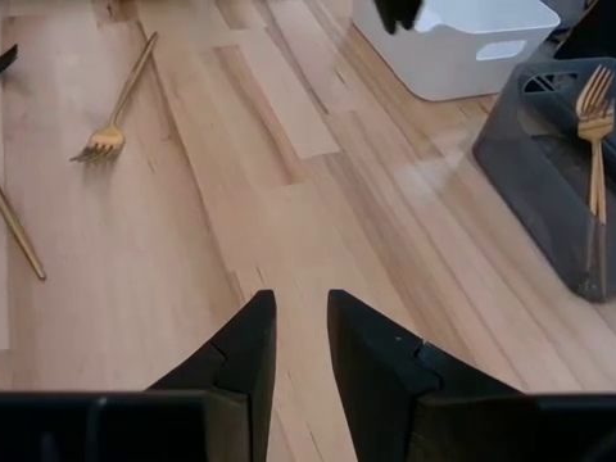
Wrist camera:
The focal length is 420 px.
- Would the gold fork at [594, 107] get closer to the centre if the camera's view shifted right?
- yes
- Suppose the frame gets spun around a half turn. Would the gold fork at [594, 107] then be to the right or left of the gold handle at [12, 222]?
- left
